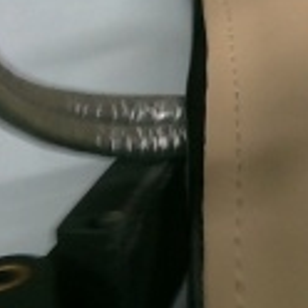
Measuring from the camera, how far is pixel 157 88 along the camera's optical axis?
14.9cm

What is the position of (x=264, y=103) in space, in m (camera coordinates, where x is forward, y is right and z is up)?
(0.082, 0.017, 0.008)

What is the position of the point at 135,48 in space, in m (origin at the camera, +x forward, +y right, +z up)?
(0.156, -0.005, 0.029)

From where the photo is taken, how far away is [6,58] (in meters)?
0.17

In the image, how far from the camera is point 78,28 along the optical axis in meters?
0.16

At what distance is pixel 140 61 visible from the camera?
154 mm

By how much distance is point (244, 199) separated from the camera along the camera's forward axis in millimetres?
72

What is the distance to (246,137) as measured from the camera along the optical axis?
0.258 feet

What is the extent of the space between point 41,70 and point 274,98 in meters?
0.09

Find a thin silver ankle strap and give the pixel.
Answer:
(75, 115)

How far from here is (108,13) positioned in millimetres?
163

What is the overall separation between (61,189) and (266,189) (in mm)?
80

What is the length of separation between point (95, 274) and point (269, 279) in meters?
0.02

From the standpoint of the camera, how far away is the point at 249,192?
73 mm
